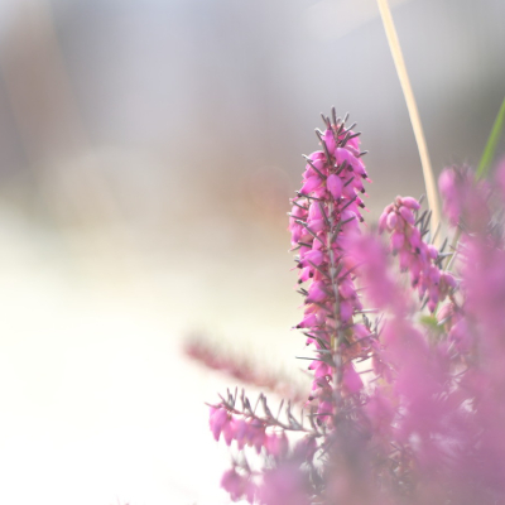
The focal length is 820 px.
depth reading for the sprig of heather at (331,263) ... 16.5 centimetres
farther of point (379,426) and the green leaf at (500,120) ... The green leaf at (500,120)
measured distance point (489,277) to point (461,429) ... 2.9 centimetres
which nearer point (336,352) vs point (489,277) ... Point (489,277)
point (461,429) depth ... 14.3 centimetres
